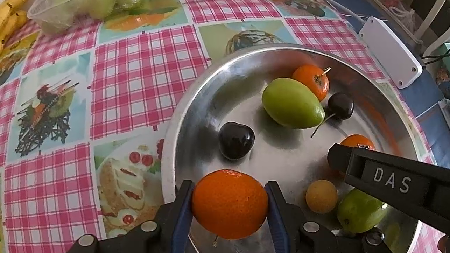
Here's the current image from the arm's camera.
I'm about to grab the mandarin near (230,202). How wide is it? Use a full sentence.
=> A grasp on the mandarin near (230,202) requires a jaw opening of about 0.037 metres.
